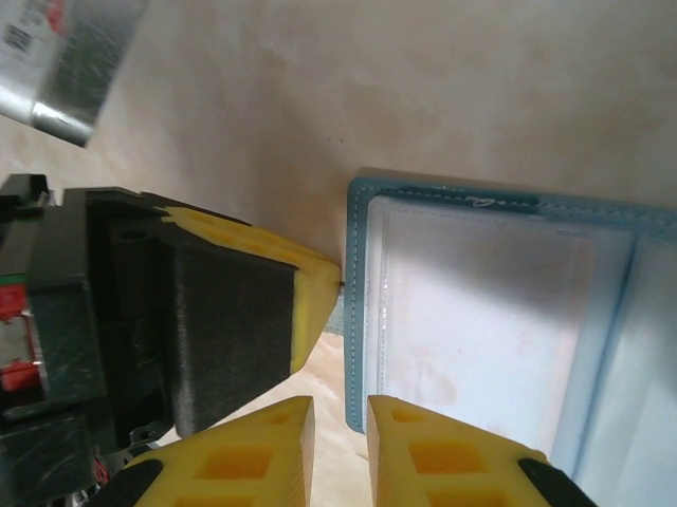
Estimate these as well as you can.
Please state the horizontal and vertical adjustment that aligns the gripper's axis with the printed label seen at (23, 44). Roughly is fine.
54 mm to the left / 75 mm up
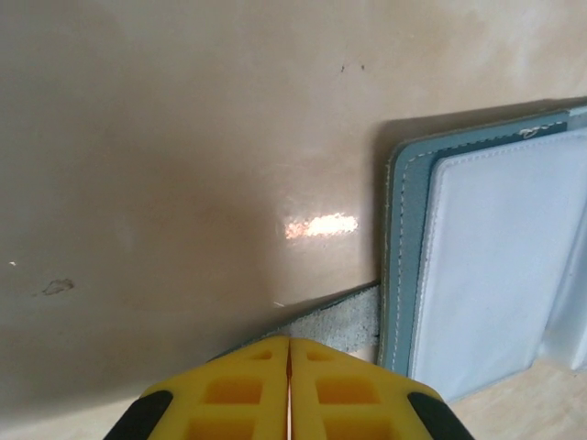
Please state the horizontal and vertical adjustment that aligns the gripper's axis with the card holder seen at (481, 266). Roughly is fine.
56 mm to the right / 15 mm up
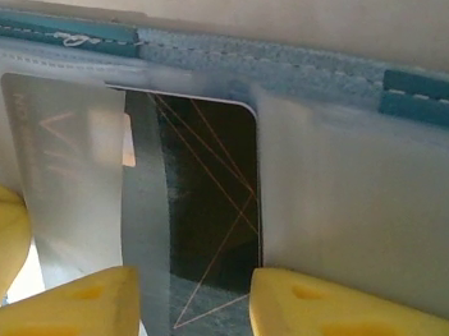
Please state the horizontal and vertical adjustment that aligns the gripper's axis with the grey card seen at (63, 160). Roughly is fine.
29 mm to the left / 15 mm up
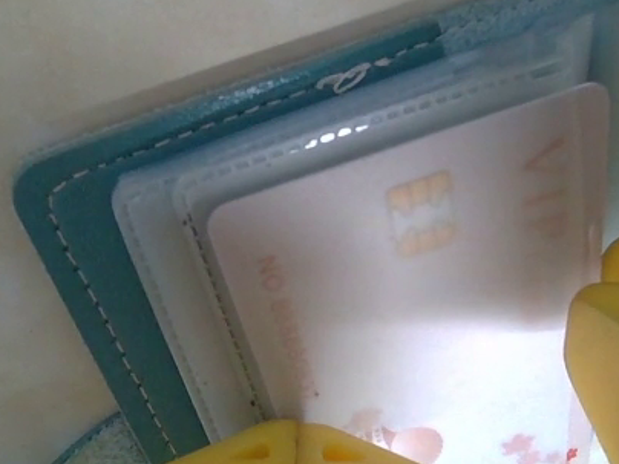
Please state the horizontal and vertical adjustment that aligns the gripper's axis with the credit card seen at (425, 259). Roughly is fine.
18 mm to the right / 30 mm up
